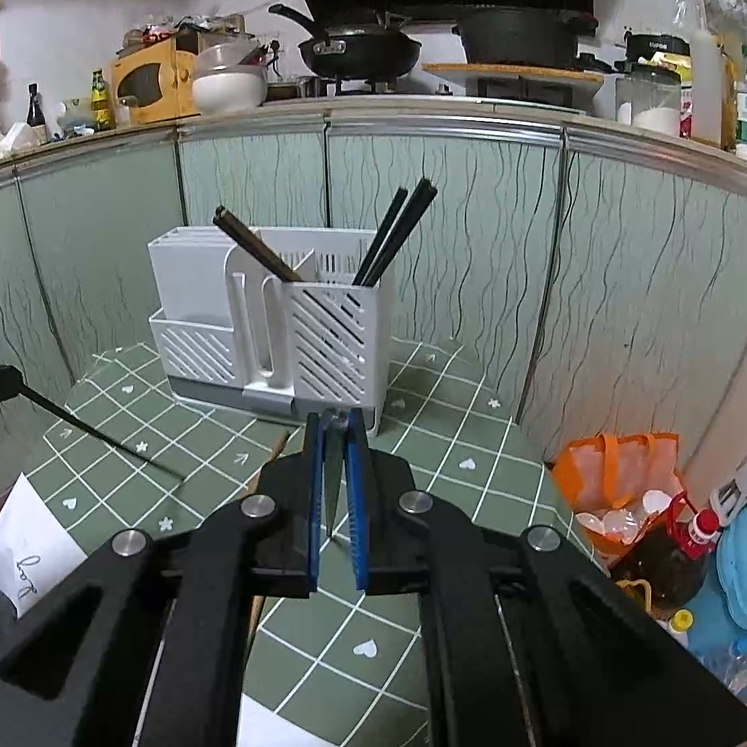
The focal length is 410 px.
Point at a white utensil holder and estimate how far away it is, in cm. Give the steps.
Pixel: (241, 338)
Edge pixels: (264, 415), (273, 228)
Apparent size = sqrt((273 - 264)^2 + (415 - 228)^2) = 187 px
Actual size ≈ 19.0 cm
Distance = focal length * actual size / apparent size = 410 * 19.0 / 187 = 41.7 cm
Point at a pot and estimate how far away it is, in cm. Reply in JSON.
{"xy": [495, 35], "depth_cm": 67.4}
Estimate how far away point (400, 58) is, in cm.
86.3
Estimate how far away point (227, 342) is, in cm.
38.7
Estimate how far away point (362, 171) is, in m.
0.748
